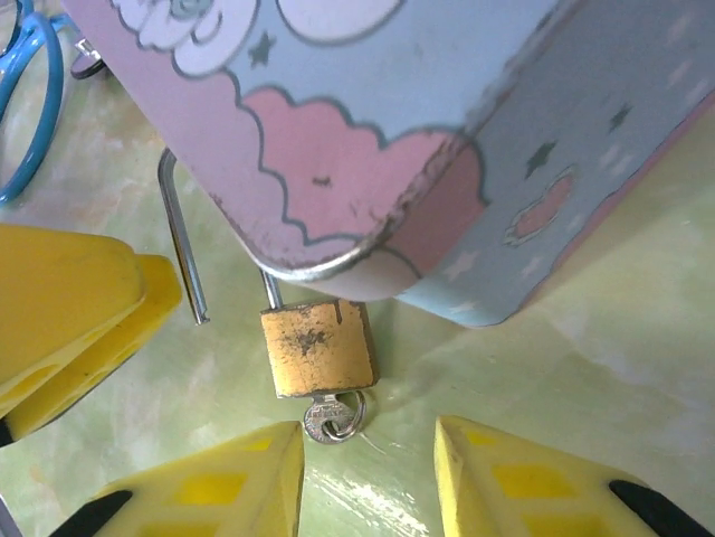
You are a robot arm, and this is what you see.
[request] Give the depth of the padlock near (318, 348) relative to the camera.
1. 119 millimetres 2. 62 millimetres
[reply] 1
[request] Give the depth of the spot at (657, 214) relative to the camera.
1. 99 millimetres 2. 210 millimetres
[reply] 1
[request] Give the depth of the tin near (447, 134) relative to the camera.
1. 83 millimetres 2. 47 millimetres 3. 146 millimetres
[reply] 2
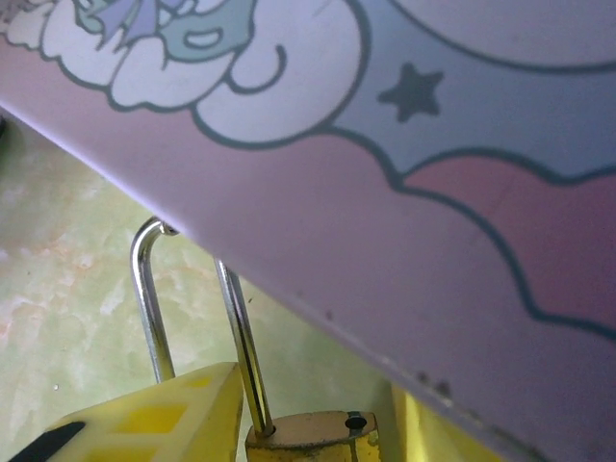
[request] Give the depth of the spot at (187, 445) relative to the camera.
1. 58 millimetres 2. 33 millimetres 3. 183 millimetres 4. 103 millimetres
[reply] 1
[request] Give the depth of the steel shackle near (239, 327) relative to the camera.
1. 133 millimetres 2. 55 millimetres 3. 86 millimetres 4. 36 millimetres
[reply] 3
[request] Give the depth of the padlock near (308, 438) relative to the camera.
1. 80 millimetres 2. 51 millimetres
[reply] 1
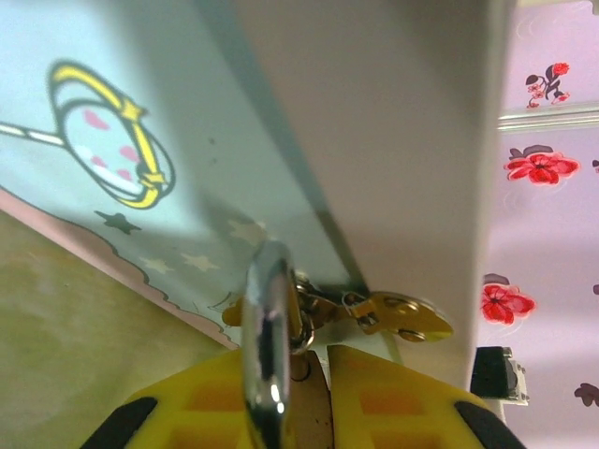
[request] Give the depth of the spot at (435, 293) relative to the camera.
1. 120 millimetres 2. 77 millimetres
[reply] 2
[request] Give the depth of the padlock near (269, 327) relative to the camera.
1. 97 millimetres 2. 55 millimetres
[reply] 2
[request] Give the depth of the spot at (246, 195) relative to the camera.
1. 250 millimetres 2. 157 millimetres 3. 62 millimetres 4. 99 millimetres
[reply] 3
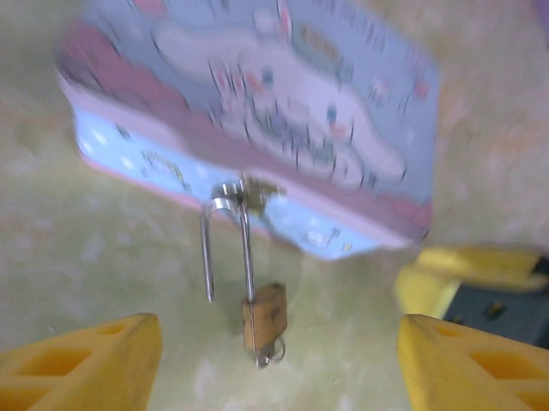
[request] Give the depth of the key near (269, 354) relative to the camera.
1. 385 millimetres 2. 43 millimetres 3. 89 millimetres 4. 185 millimetres
[reply] 4
[request] Give the depth of the cartoon tin near (283, 128) relative to the camera.
1. 288 millimetres 2. 146 millimetres 3. 205 millimetres
[reply] 2
[request] Give the depth of the spot at (245, 39) relative to the camera.
1. 316 millimetres 2. 151 millimetres 3. 34 millimetres 4. 72 millimetres
[reply] 2
